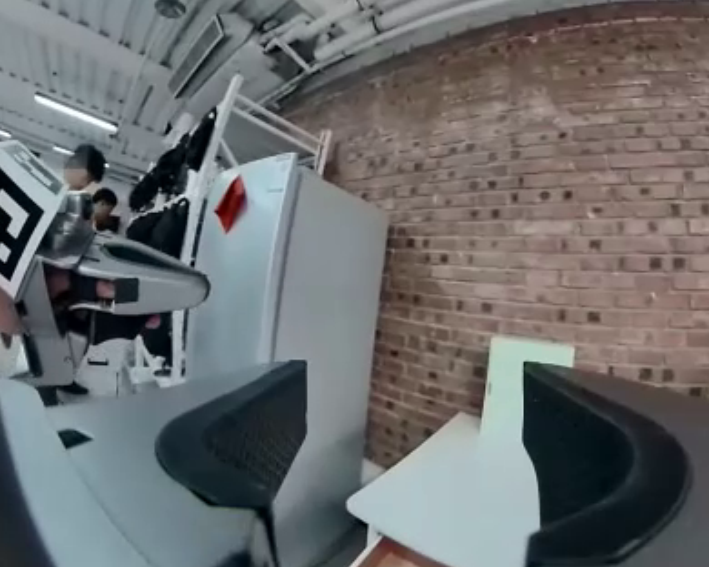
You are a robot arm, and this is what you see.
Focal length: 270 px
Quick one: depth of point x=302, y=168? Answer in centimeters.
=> 72.3 cm.
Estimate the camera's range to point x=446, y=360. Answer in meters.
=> 0.970 m.
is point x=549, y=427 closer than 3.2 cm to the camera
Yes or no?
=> No.
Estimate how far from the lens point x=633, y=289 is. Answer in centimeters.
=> 55.1 cm.
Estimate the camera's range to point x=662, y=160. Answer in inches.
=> 17.6 in.
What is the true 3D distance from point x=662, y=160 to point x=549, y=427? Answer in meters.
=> 1.032 m.
